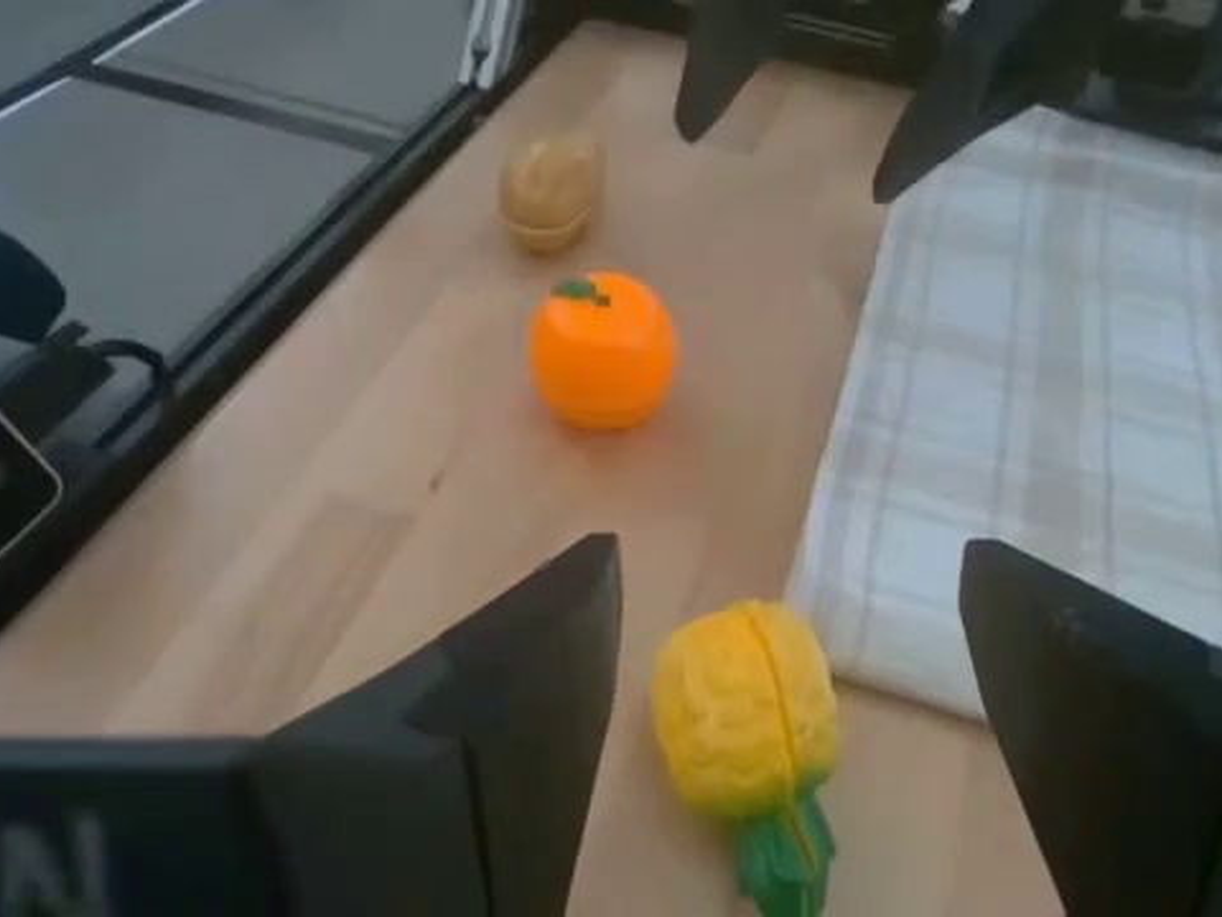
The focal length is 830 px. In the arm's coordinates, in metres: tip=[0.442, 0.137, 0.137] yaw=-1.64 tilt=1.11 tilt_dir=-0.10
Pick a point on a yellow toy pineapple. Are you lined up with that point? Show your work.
Yellow toy pineapple: at (744, 701)
Spot straight below the gripper: (706, 898)
Gap right in the picture ≈ 0.006 m
Gap up in the picture ≈ 0.034 m
Picture right, in the arm's axes = (cos(yaw), sin(yaw)) = (cos(-1.64), sin(-1.64)) = (-0.069, -0.998)
Picture up, in the arm's axes = (-sin(yaw), cos(yaw)) = (0.998, -0.069)
Move = gap right × picture right + gap up × picture up = 0.006 × (-0.069, -0.998) + 0.034 × (0.998, -0.069) = (0.034, -0.008) m
New position = tip + move = (0.442, 0.137) + (0.034, -0.008) = (0.476, 0.129) m
Length of the move = √(0.034² + (-0.008)²) = 0.035 m
Lined up (within 0.02 m)? 0.035 ≥ 0.02, so no
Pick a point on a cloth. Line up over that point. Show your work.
Cloth: at (1185, 385)
Spot straight below the gripper: (706, 898)
Gap right in the picture ≈ 0.198 m
Gap up in the picture ≈ 0.196 m
Picture right, in the arm's axes = (cos(yaw), sin(yaw)) = (cos(-1.64), sin(-1.64)) = (-0.069, -0.998)
Picture up, in the arm's axes = (-sin(yaw), cos(yaw)) = (0.998, -0.069)
Move = gap right × picture right + gap up × picture up = 0.198 × (-0.069, -0.998) + 0.196 × (0.998, -0.069) = (0.182, -0.211) m
New position = tip + move = (0.442, 0.137) + (0.182, -0.211) = (0.624, -0.074) m
Length of the move = √(0.182² + (-0.211)²) = 0.279 m
Lined up already (within 0.02 m)? 0.279 ≥ 0.02, so no
